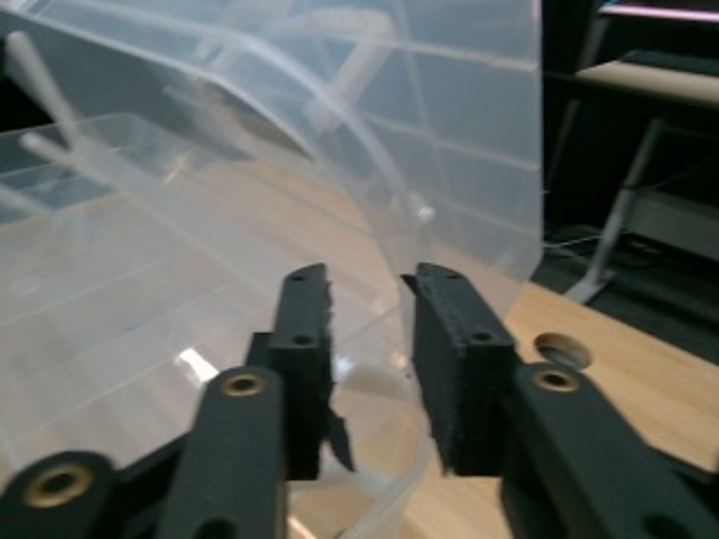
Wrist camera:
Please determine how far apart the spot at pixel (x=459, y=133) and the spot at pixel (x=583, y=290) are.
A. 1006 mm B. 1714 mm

B. 1714 mm

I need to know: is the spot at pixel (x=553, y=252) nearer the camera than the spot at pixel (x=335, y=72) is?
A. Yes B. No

B. No

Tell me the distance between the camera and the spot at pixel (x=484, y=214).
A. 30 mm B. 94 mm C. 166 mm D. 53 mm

C. 166 mm

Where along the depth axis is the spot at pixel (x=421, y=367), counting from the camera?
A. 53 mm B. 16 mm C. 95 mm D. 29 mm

C. 95 mm

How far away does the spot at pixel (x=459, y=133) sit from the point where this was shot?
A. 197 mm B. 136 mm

B. 136 mm

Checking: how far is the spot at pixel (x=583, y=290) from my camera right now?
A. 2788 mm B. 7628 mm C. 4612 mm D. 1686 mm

D. 1686 mm

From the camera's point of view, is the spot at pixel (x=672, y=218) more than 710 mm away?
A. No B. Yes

B. Yes

